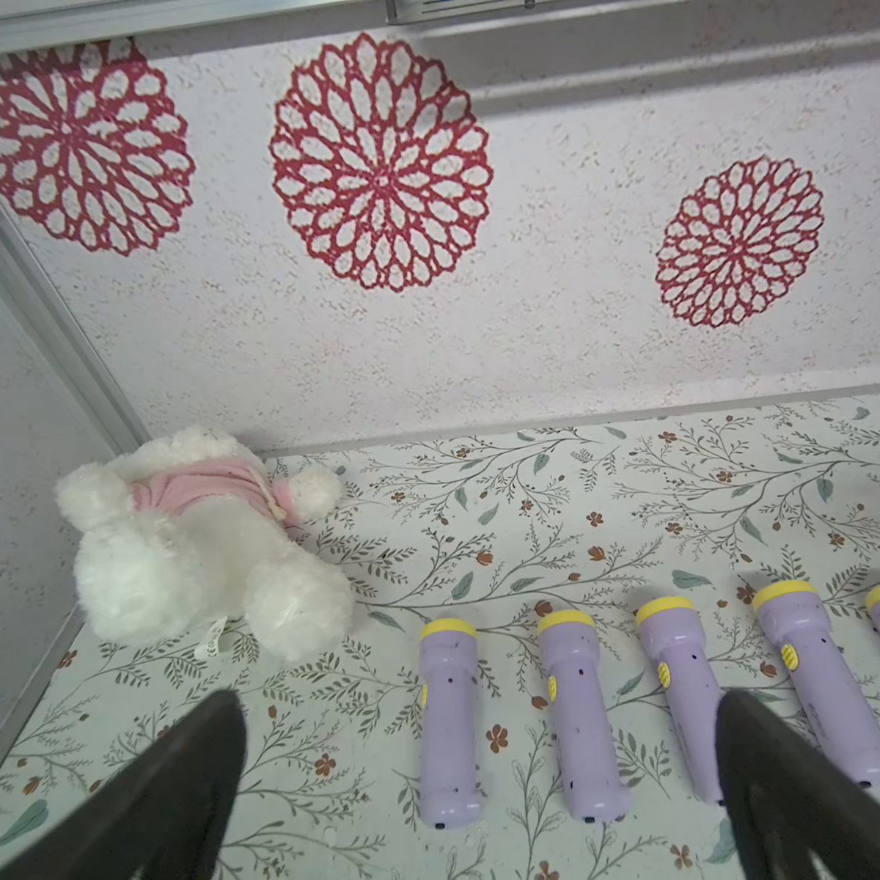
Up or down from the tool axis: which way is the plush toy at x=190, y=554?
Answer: down
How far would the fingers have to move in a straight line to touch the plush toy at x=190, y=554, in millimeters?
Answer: 292 mm
